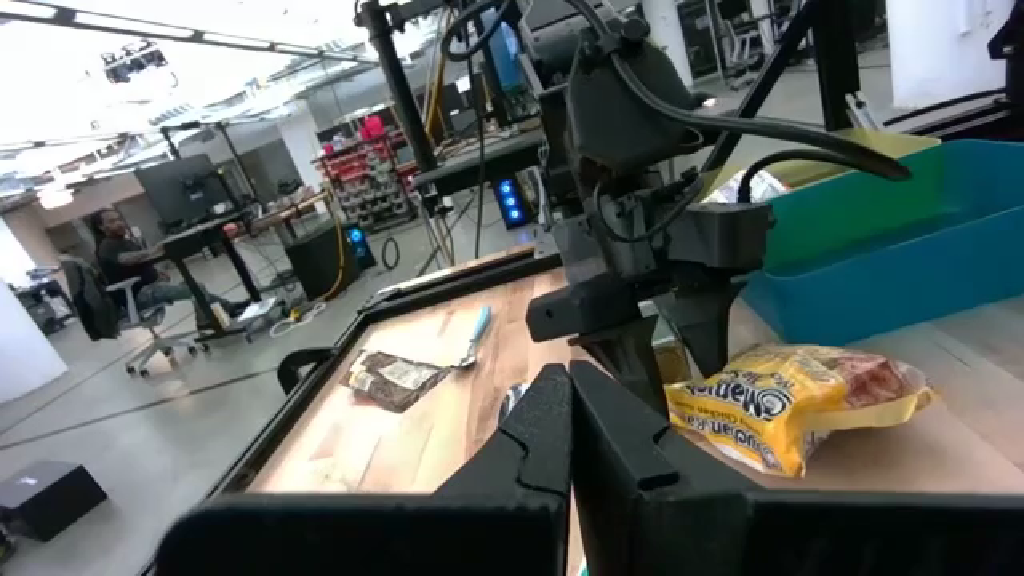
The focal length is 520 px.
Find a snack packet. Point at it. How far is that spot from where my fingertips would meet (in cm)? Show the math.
Where the fingertips would meet: at (564, 383), depth: about 11.0 cm
Snack packet: at (791, 392), depth: about 27.8 cm
Forward = object depth - fingertip depth = 27.8 - 11.0 = 16.8 cm
Right of the fingertips: about 13.8 cm
Down from the fingertips: about 3.5 cm
Straight-line distance = sqrt(forward^2 + right^2 + down^2) = sqrt(16.8^2 + 13.8^2 + 3.5^2) = 22.0 cm
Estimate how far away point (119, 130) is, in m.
4.550
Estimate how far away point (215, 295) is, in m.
4.034
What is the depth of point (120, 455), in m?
2.922
